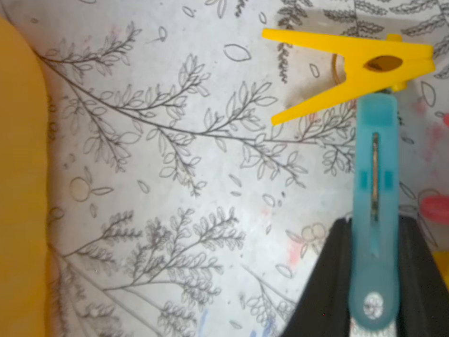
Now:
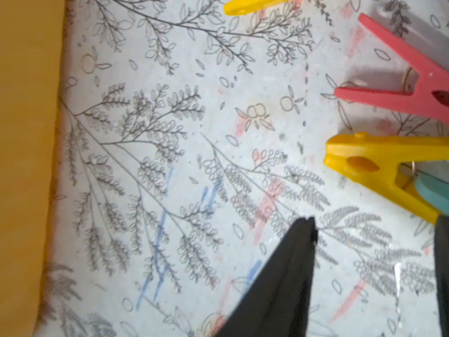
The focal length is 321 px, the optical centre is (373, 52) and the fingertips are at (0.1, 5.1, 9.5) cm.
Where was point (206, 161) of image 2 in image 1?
[251, 300]
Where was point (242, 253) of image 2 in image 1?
out of view
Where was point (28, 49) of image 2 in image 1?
[8, 179]
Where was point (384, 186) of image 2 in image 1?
out of view
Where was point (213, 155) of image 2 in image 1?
[260, 291]
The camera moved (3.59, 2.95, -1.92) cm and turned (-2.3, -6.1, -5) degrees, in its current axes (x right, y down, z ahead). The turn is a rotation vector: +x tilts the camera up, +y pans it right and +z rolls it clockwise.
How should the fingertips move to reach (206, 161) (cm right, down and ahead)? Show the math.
Match in image 1: (251, 300)
Lens distortion: small
With the camera's turn undone = (251, 300) rotated by (2.3, 6.1, 5) degrees = (273, 262)
Parallax in y = 262 − 161 = 101 px
Pixels from centre = 262 − 52 = 210 px
Depth = (focal length × move down − pixels from centre × move ahead) ÷ parallax = (321 × 2.95 − 210 × (-1.92)) ÷ 101 = (946.95 − (-403.2)) ÷ 101 = 1350.15 ÷ 101 = 13.4 cm
Right of the camera ≈ -7.0 cm
Down from the camera ≈ 4.3 cm
From the fingertips = (right, down, depth) − fingertips = (-7.0, 4.3, 13.4) − (0.1, 5.1, 9.5) = (-7.1, -0.8, 3.9) cm
Would closing now pinch that exact spot? no
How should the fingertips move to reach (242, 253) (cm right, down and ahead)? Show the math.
Match in image 1: out of view, so can't triangulate
Depth ≈ 13.9 cm
Right of the camera ≈ -5.7 cm
Down from the camera ≈ 8.1 cm
From the fingertips = (right, down, depth) − fingertips = (-5.7, 8.1, 13.9) − (0.1, 5.1, 9.5) = (-5.8, 3.0, 4.4) cm
Would closing now pinch that exact spot? no
